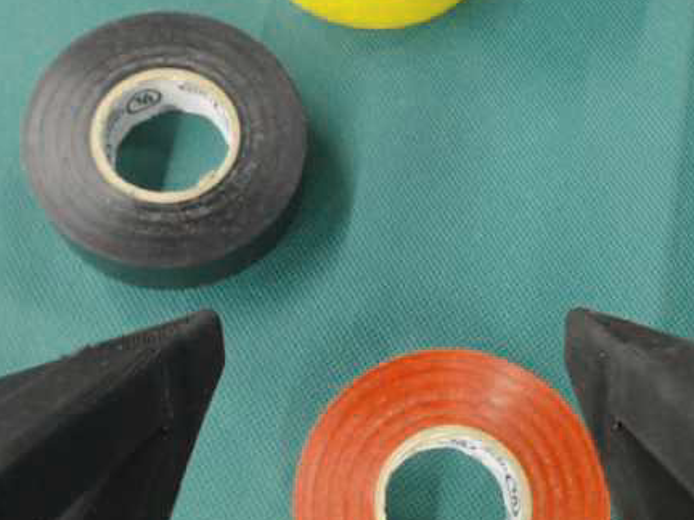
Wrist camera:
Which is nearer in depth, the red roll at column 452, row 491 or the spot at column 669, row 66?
The red roll at column 452, row 491, by the look of it.
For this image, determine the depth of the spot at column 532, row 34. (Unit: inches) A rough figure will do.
Depth: 12 in.
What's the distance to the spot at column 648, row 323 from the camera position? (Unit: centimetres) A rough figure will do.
Approximately 27 cm.
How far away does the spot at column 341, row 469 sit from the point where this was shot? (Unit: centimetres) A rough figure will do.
I'd estimate 24 cm.
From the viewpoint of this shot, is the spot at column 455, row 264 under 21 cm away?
no
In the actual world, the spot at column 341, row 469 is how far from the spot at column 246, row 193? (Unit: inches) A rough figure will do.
My estimate is 3 in.
